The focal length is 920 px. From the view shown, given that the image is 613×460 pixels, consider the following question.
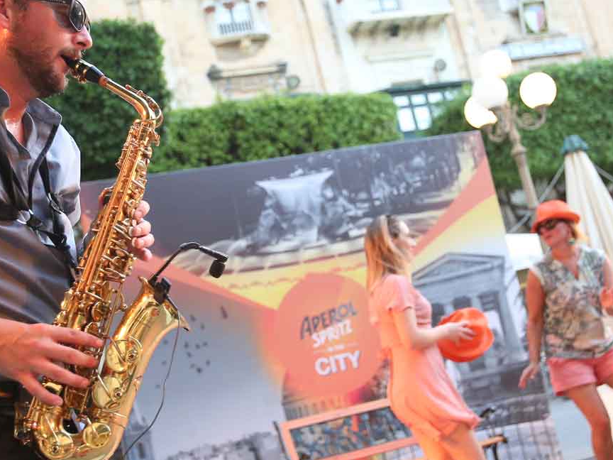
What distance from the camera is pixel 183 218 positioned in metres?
7.48

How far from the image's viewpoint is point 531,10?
2751 centimetres

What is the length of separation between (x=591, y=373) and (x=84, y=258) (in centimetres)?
452

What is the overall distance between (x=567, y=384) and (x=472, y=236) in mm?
2588

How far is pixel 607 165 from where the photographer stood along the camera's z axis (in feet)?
82.0

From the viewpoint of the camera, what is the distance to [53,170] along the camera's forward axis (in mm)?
2271

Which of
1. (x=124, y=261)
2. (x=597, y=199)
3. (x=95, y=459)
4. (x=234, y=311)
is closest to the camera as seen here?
(x=95, y=459)

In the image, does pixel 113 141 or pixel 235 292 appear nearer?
pixel 235 292

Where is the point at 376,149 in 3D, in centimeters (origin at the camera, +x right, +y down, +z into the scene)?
(62, -72, 816)

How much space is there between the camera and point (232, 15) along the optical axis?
84.0 ft

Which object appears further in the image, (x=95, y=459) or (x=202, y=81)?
(x=202, y=81)

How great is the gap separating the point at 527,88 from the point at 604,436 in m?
5.15

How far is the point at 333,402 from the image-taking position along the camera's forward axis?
24.8 ft

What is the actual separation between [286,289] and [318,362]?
2.18 feet

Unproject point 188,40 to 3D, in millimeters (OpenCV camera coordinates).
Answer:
(-3219, -5167, 25410)

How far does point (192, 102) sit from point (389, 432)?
60.7ft

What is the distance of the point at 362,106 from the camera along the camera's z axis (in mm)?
24052

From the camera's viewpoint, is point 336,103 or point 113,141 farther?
point 336,103

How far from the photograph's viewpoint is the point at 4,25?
2.09m

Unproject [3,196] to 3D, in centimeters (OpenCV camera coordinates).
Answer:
(-64, -7, 196)

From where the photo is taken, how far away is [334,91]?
25.7m

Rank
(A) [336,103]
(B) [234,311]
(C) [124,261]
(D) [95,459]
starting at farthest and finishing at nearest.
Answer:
(A) [336,103] → (B) [234,311] → (C) [124,261] → (D) [95,459]

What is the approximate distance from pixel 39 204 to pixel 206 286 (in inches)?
211
